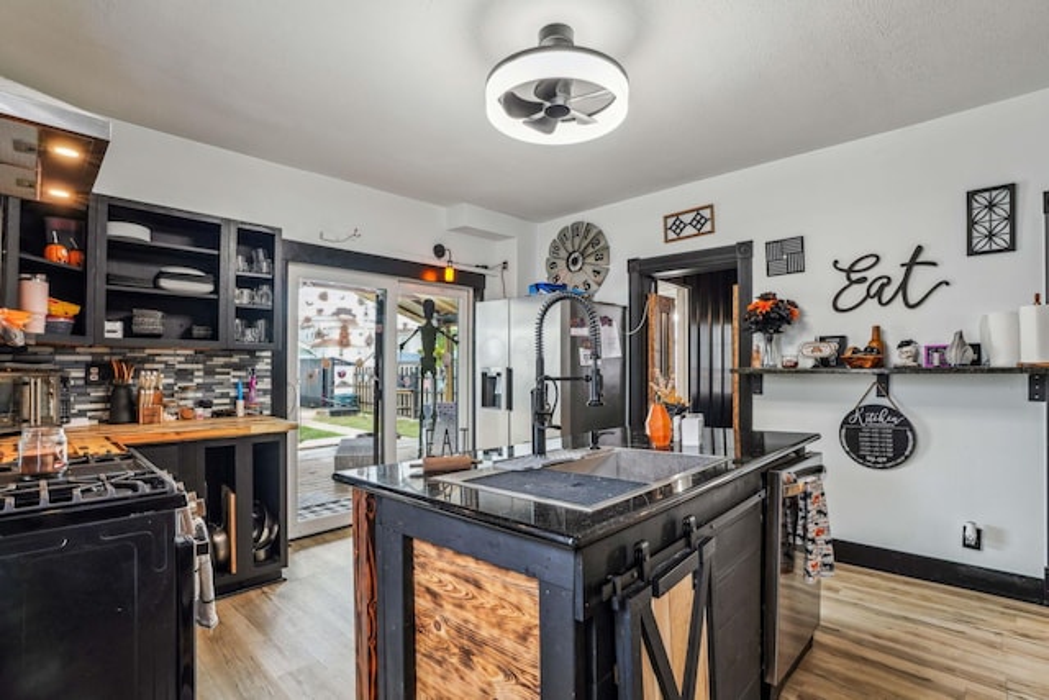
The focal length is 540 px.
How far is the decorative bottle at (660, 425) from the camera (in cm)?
219.3
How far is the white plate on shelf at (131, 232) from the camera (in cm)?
295.3
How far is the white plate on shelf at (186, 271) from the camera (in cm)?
311.9
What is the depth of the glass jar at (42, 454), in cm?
188.2
